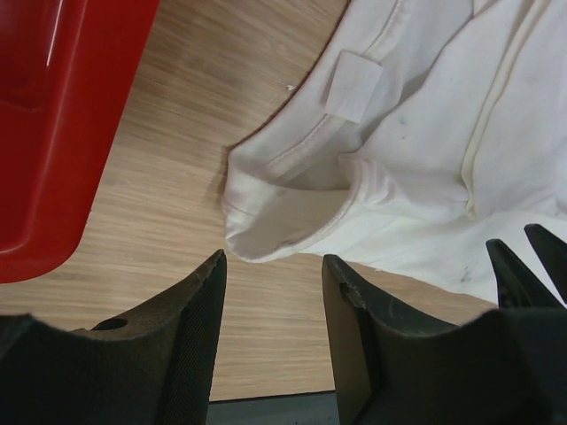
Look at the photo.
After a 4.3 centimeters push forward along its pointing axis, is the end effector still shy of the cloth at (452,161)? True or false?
true
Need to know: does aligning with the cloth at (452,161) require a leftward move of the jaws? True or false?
false
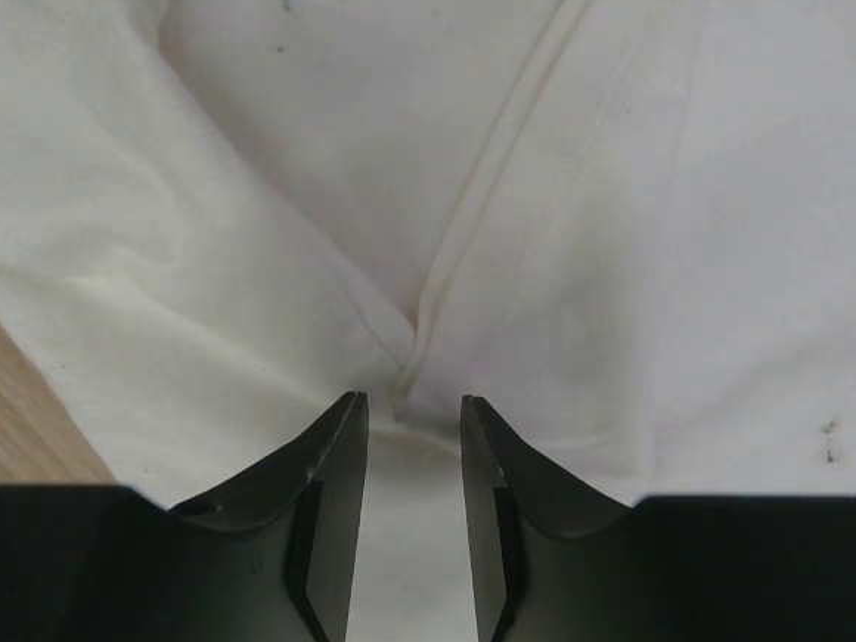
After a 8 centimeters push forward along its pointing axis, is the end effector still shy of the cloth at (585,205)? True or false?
false
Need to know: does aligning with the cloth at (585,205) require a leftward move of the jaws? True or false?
false
